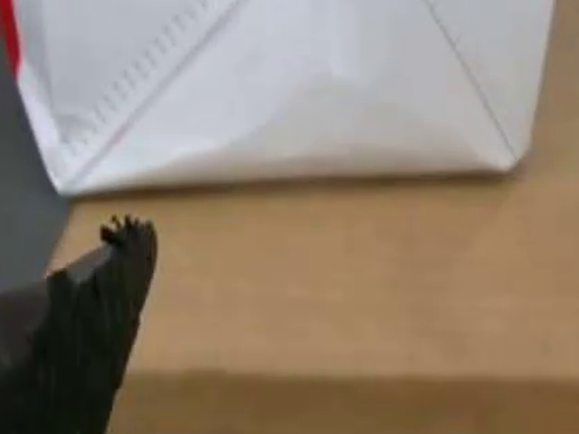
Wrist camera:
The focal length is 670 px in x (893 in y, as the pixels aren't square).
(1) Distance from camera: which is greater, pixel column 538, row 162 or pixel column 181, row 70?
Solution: Pixel column 538, row 162.
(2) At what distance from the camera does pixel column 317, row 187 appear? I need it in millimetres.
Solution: 283 millimetres.
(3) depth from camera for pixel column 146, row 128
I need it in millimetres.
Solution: 259 millimetres.
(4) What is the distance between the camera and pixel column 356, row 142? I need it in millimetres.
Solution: 269 millimetres.
